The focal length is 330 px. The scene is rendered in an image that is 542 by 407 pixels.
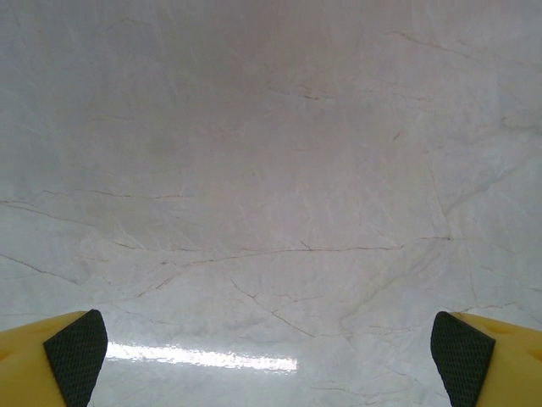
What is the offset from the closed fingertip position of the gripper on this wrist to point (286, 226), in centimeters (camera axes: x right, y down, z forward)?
(1.0, -2.3, 8.3)

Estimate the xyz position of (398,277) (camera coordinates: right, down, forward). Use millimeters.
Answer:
(81, 45, 202)

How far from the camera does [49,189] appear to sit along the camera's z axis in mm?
141

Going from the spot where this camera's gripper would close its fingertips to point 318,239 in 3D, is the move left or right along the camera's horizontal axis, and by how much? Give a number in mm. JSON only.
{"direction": "right", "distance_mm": 28}

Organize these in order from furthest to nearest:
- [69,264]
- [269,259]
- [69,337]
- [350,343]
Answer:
[350,343]
[269,259]
[69,264]
[69,337]

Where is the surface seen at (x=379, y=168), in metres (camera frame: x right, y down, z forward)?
(0.065, -0.021, 0.189)

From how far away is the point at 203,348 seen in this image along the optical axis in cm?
17.0

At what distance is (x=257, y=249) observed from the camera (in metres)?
0.173

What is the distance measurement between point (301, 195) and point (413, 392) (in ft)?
0.511

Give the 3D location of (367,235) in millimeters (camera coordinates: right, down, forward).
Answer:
(59, 18, 192)

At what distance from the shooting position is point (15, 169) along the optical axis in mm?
137

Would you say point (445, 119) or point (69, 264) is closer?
point (69, 264)

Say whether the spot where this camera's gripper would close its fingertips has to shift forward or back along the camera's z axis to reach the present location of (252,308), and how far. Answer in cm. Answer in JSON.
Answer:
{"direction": "forward", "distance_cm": 8.3}

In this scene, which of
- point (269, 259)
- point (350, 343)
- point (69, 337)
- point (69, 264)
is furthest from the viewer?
point (350, 343)

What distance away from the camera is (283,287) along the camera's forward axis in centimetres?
18.0

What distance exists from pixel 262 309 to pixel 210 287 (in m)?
0.032

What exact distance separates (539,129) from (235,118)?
210 mm

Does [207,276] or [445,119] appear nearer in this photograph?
[207,276]

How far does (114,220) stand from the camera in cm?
15.1

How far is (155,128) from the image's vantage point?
5.95 inches

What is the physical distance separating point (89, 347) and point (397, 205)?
16.9cm

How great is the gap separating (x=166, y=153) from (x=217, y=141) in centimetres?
2.5

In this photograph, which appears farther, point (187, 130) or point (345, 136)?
point (345, 136)

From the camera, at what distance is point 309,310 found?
0.186 metres

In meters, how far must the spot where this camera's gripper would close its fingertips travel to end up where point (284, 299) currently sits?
0.090

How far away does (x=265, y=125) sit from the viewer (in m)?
0.166
